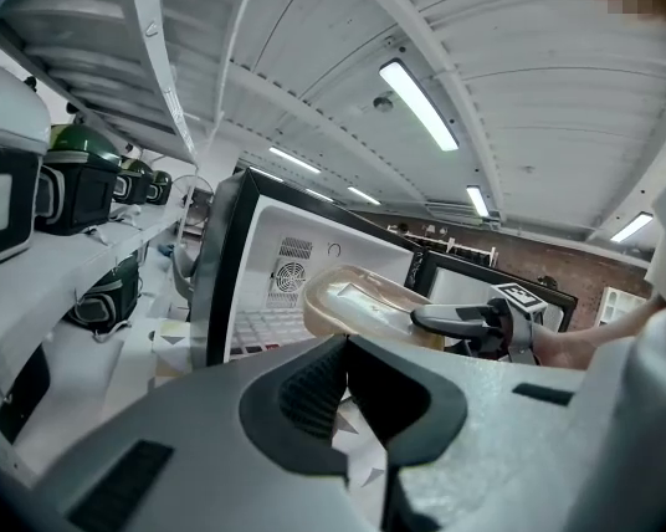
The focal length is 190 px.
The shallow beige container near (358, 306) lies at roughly 0.2 m from the camera.
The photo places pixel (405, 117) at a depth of 1.8 m.
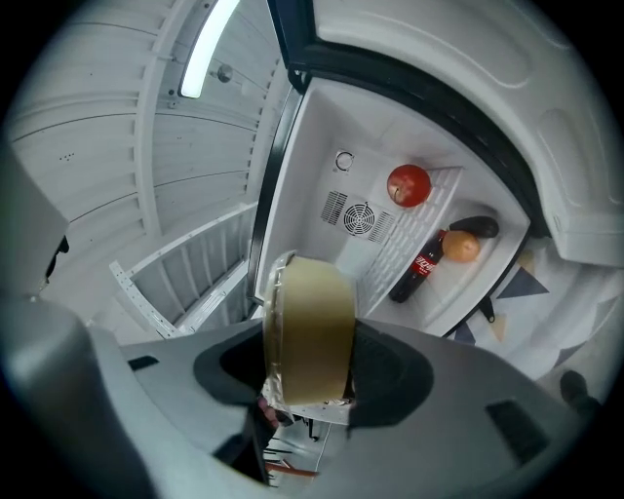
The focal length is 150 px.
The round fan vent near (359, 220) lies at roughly 0.4 m from the camera.
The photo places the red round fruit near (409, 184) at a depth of 0.2 m.
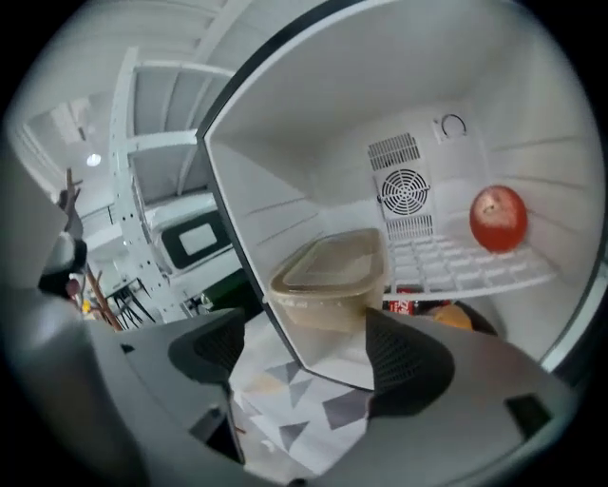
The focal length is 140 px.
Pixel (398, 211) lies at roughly 0.2 m from the camera.
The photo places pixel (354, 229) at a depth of 0.3 m.
